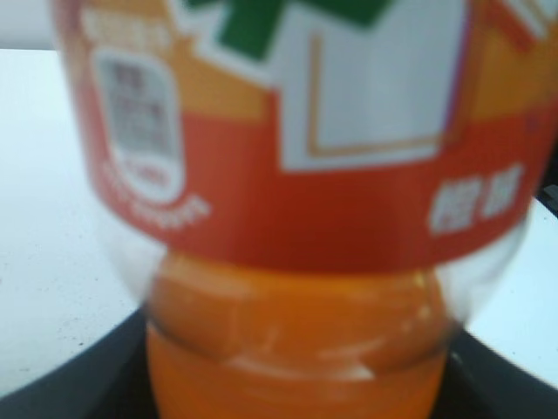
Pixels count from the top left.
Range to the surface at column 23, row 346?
The surface at column 23, row 346 sits 15.1 centimeters from the camera.
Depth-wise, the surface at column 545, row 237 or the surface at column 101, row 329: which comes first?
Between the surface at column 545, row 237 and the surface at column 101, row 329, the one that comes first in depth is the surface at column 101, row 329.
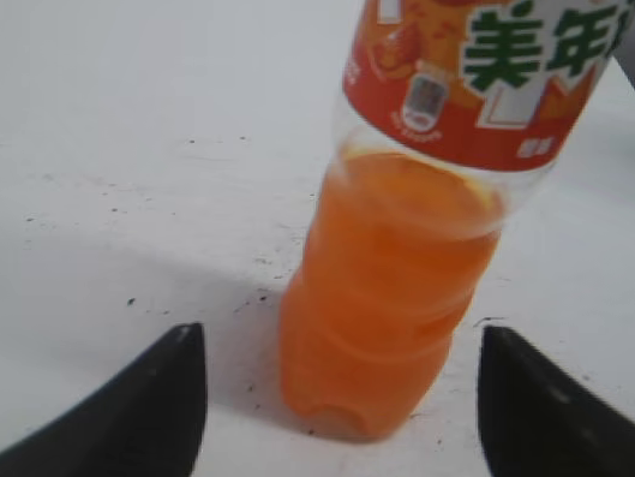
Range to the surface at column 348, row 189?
The surface at column 348, row 189 sits 16.1 centimeters from the camera.
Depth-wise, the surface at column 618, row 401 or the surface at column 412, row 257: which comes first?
Between the surface at column 618, row 401 and the surface at column 412, row 257, the one that comes first in depth is the surface at column 412, row 257.
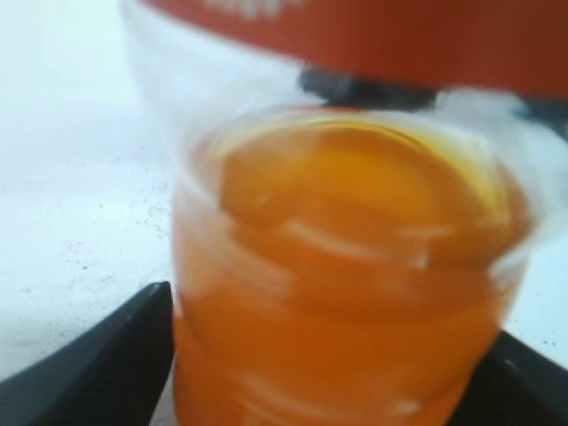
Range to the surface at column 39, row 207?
The surface at column 39, row 207 sits 16.6 centimeters from the camera.
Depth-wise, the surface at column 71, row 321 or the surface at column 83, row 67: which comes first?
Between the surface at column 71, row 321 and the surface at column 83, row 67, the one that comes first in depth is the surface at column 71, row 321.
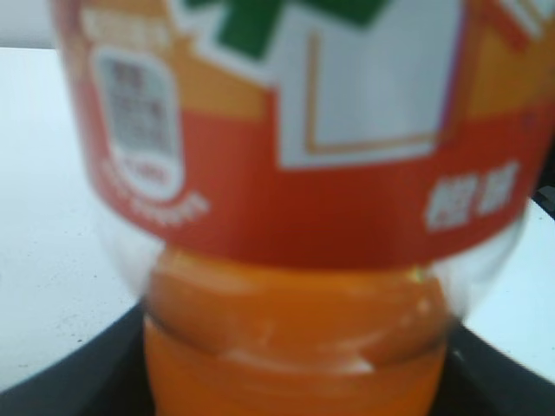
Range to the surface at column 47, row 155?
The surface at column 47, row 155 sits 26.5 centimeters from the camera.
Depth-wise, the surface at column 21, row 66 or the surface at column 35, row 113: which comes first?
Between the surface at column 21, row 66 and the surface at column 35, row 113, the one that comes first in depth is the surface at column 35, row 113.
